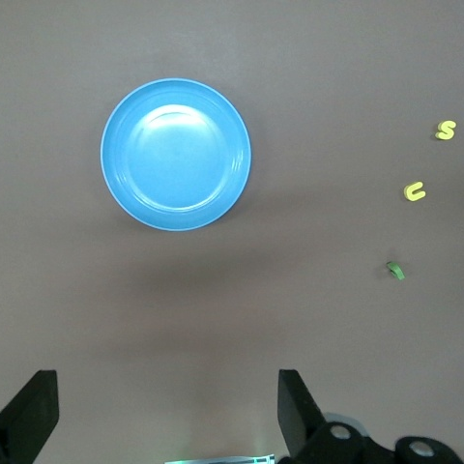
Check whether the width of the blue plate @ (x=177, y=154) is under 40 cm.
Yes.

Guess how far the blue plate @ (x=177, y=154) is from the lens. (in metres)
0.509 m.

